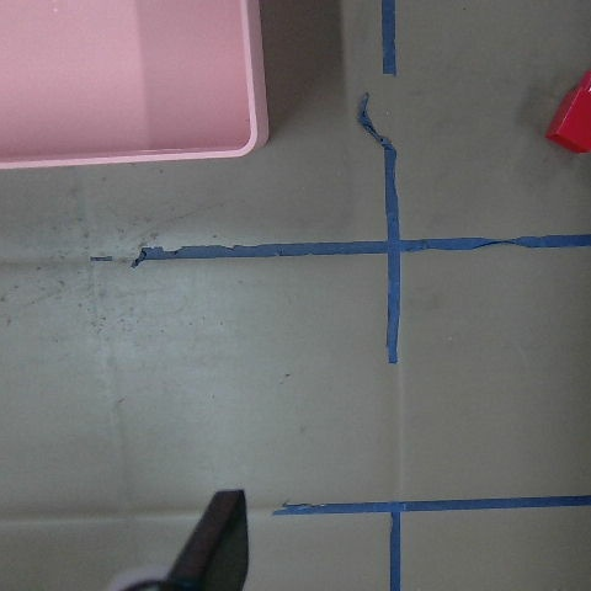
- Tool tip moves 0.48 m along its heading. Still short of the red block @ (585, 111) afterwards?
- no
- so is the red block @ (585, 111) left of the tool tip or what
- no
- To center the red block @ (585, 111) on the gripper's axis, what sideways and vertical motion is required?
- right: 0.143 m / up: 0.164 m
